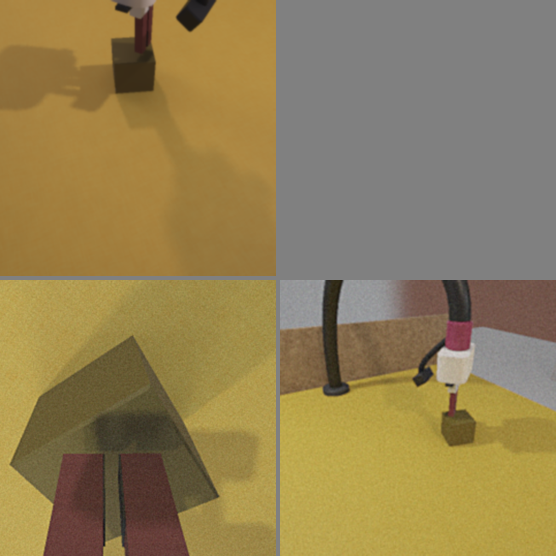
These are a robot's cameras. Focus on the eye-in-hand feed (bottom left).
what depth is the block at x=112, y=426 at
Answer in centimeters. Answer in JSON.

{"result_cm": 9.3}

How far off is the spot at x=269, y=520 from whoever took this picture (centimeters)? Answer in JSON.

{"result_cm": 22.8}

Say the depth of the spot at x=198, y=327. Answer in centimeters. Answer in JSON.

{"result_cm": 14.2}

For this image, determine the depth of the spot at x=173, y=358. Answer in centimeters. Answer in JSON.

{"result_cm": 14.8}

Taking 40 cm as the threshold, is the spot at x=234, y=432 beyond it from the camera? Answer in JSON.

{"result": false}

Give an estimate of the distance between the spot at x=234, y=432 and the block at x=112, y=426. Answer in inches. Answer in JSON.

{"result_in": 4.3}

